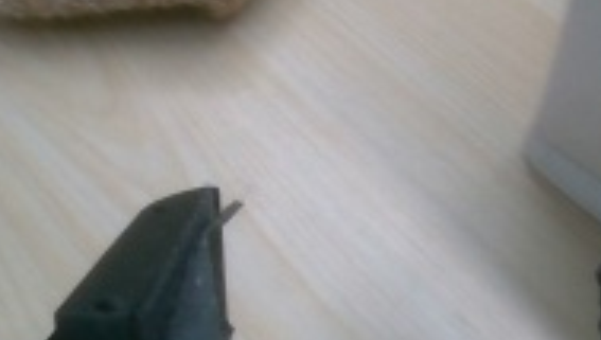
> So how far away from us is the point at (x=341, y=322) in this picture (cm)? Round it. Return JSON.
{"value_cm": 17}
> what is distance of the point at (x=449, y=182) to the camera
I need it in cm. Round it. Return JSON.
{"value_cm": 19}
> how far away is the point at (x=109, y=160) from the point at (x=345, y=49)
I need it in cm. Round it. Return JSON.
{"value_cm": 8}
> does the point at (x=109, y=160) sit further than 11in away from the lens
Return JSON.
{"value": false}
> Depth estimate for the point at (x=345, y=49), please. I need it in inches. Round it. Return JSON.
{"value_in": 9}
